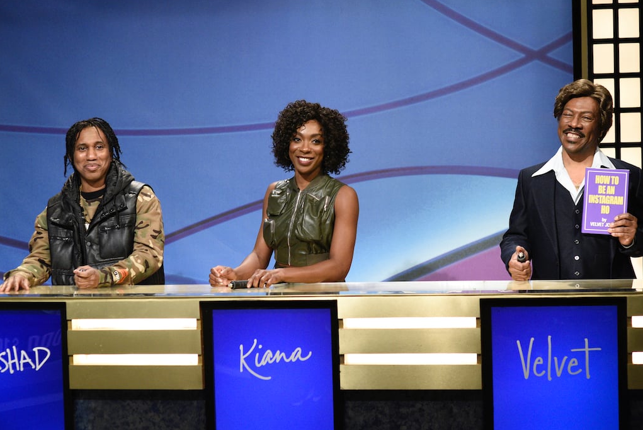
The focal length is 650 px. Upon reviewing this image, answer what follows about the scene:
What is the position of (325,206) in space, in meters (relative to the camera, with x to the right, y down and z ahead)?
(0.02, -0.04, 2.79)

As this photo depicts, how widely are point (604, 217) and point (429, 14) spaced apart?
2.78 meters

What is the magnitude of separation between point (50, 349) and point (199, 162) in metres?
2.99

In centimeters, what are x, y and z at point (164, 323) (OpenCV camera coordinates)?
(-51, 35, 213)

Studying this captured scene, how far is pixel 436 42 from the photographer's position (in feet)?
15.7

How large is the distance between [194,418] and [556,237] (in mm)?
1542

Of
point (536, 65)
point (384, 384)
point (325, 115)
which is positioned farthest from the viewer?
point (536, 65)

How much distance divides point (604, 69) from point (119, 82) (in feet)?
11.6

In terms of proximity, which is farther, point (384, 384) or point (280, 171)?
point (280, 171)

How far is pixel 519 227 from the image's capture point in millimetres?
2691

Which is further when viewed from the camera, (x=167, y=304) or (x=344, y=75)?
(x=344, y=75)

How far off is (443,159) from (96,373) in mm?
3248

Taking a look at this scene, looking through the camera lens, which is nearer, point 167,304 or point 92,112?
point 167,304

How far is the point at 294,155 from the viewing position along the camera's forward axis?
2.89m

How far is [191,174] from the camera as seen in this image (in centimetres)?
509

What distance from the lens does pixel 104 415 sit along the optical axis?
7.26 feet

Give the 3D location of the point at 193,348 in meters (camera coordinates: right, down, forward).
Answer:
(-0.42, 0.43, 2.12)

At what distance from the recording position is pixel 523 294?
78.4 inches

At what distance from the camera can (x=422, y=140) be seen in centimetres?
484

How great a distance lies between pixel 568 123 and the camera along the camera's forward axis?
2602mm

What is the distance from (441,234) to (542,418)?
114 inches

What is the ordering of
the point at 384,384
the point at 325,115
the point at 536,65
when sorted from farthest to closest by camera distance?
the point at 536,65 > the point at 325,115 > the point at 384,384

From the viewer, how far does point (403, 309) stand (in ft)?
6.64
